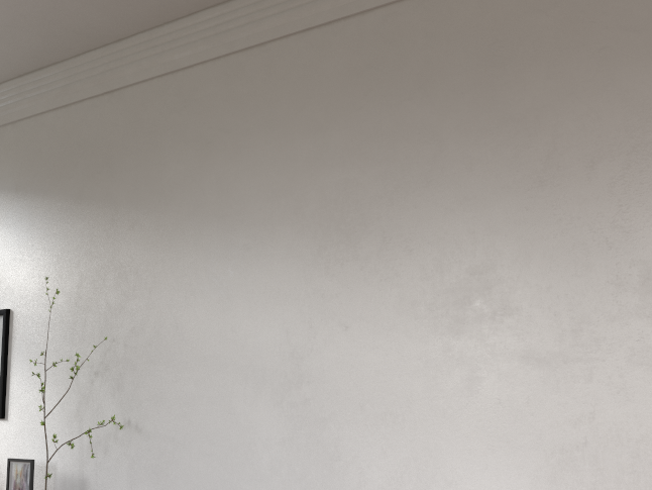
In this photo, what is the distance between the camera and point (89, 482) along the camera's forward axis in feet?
19.5

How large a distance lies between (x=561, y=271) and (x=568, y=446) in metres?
0.80

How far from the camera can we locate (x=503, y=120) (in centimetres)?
443

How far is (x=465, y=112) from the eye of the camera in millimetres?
4573

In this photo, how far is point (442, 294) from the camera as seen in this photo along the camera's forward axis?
4486 mm

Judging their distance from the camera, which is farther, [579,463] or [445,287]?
[445,287]

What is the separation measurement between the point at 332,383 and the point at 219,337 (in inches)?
35.7

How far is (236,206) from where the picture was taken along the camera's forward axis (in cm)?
547

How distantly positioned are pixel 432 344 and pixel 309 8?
2.13 metres

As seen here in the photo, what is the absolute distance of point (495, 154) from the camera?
4431mm

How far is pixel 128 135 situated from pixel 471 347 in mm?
3037

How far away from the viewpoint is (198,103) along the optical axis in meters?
5.82

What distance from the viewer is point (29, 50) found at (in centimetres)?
657

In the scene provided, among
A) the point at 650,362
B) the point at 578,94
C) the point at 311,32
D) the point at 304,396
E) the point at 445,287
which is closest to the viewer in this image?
the point at 650,362

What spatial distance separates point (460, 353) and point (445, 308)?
0.79 feet

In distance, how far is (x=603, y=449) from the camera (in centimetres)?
386

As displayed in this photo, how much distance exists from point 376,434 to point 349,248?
1.02m

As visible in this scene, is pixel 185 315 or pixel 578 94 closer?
pixel 578 94

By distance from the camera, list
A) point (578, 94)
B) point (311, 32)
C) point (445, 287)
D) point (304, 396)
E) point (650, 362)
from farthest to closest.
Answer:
point (311, 32) → point (304, 396) → point (445, 287) → point (578, 94) → point (650, 362)

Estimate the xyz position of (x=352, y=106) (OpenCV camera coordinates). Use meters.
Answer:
(0.15, -0.76, 5.03)

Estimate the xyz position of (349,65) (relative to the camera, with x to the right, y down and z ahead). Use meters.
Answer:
(0.14, -1.00, 5.09)

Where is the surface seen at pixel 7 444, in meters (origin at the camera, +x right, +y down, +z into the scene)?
(-2.33, 1.46, 6.56)

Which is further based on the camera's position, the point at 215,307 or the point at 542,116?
the point at 215,307
